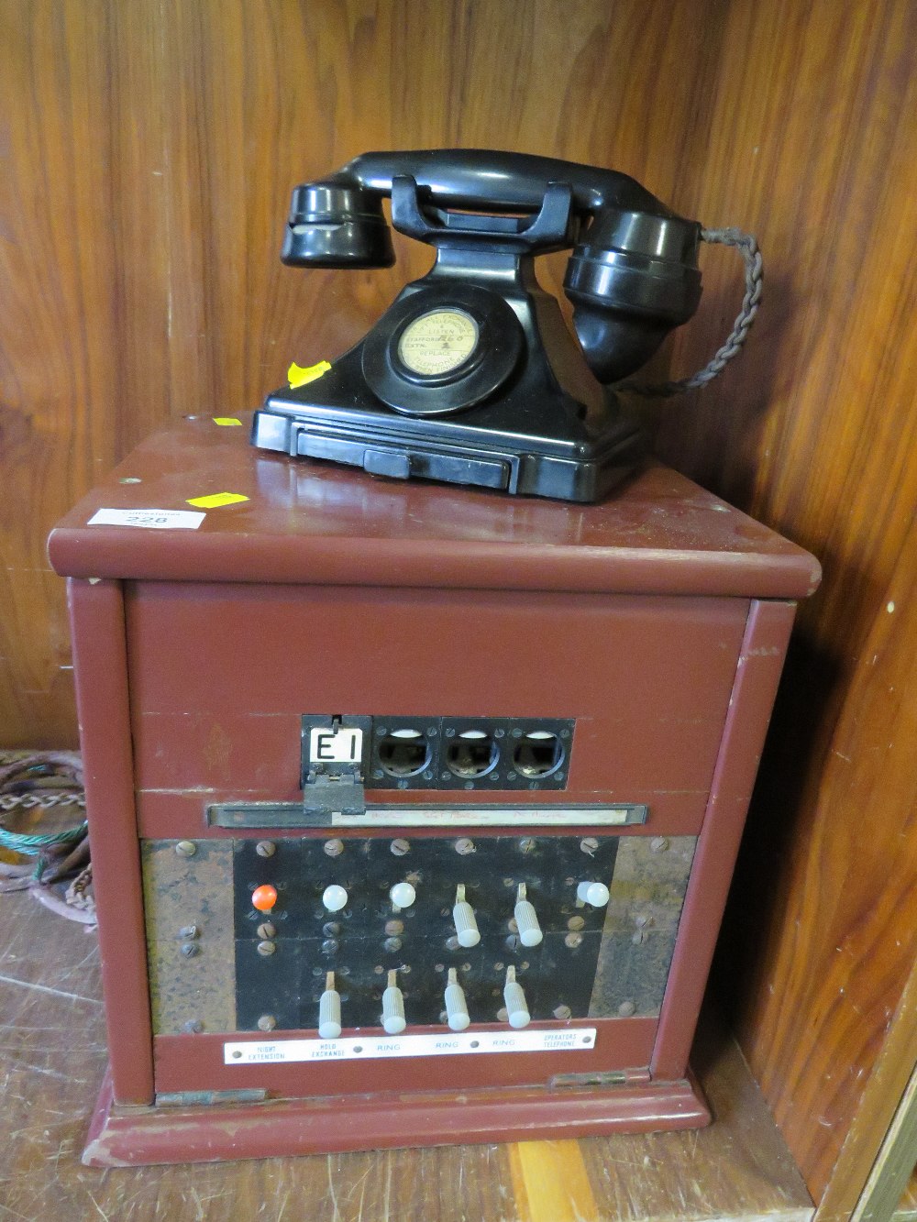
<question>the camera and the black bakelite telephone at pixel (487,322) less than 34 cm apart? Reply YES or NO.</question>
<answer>NO</answer>
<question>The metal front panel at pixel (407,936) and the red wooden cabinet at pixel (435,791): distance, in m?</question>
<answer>0.084 m</answer>
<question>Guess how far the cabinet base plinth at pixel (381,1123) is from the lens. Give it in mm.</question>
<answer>545 mm</answer>
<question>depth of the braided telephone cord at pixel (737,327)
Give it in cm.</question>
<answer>57.2 cm</answer>
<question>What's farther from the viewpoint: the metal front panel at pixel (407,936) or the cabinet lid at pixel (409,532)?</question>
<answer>The metal front panel</answer>
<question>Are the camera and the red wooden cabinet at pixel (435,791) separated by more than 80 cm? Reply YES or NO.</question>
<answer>NO</answer>
